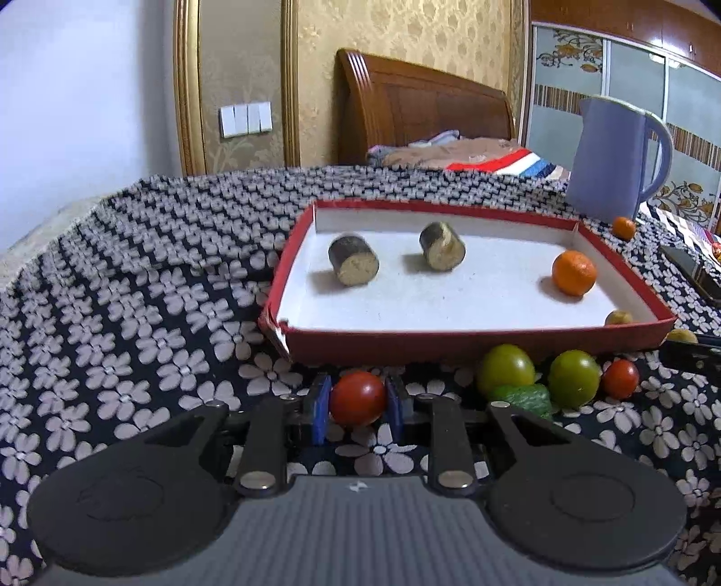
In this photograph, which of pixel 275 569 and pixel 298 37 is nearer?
pixel 275 569

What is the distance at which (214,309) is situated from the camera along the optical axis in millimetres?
243

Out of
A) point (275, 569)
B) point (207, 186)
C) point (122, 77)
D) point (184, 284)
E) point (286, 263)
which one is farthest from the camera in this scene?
point (122, 77)

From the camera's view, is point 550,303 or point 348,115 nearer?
point 550,303

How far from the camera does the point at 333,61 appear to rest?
104.6 centimetres

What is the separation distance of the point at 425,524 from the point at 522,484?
0.072 ft

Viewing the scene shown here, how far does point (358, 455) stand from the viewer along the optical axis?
0.487ft

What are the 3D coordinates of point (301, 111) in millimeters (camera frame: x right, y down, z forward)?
(-197, -664, 1048)

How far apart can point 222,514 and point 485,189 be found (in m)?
0.602

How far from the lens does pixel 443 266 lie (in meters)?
0.286

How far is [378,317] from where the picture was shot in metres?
0.240

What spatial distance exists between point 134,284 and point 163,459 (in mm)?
279

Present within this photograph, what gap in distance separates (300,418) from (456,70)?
2.200m

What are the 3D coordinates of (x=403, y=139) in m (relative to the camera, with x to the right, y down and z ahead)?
(0.193, -0.683, 1.313)

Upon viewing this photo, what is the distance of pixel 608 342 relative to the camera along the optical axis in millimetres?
192

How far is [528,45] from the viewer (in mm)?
2469

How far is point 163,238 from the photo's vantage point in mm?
358
